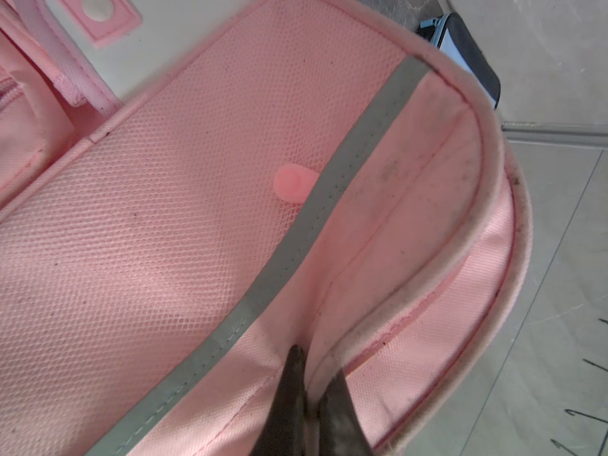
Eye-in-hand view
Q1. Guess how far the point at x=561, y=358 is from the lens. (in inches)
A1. About 20.2 inches

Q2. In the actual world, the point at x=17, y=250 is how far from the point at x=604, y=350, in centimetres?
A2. About 79.6 centimetres

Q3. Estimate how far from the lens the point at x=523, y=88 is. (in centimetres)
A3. About 50.7 centimetres

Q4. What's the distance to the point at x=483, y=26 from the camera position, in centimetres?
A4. About 41.8 centimetres

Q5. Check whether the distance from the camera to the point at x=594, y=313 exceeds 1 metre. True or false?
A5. False

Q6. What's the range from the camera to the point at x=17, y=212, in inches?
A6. About 3.4 inches

